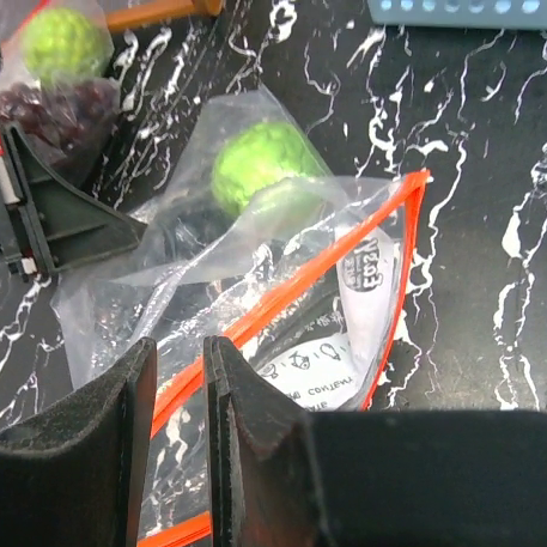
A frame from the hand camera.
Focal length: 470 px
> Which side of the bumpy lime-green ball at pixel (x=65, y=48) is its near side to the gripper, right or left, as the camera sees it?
right
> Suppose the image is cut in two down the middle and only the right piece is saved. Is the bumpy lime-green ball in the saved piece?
no
